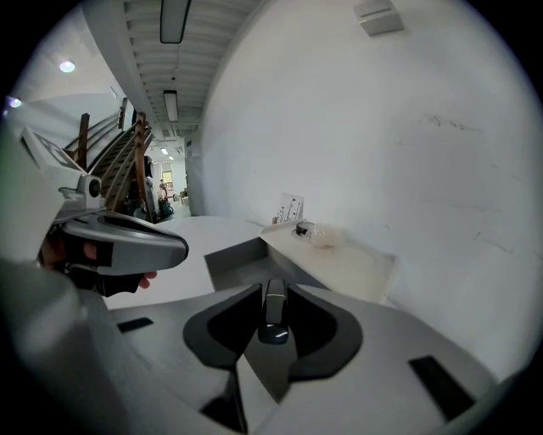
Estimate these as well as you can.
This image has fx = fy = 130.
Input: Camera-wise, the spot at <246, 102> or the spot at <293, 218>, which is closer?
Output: The spot at <293, 218>.
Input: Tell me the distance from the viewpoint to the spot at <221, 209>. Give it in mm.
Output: Approximately 1180mm.
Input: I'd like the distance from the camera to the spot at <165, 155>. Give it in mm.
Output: Approximately 3069mm.
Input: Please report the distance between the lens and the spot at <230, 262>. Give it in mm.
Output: Approximately 249mm.
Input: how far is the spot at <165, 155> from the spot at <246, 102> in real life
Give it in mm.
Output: Approximately 4341mm.
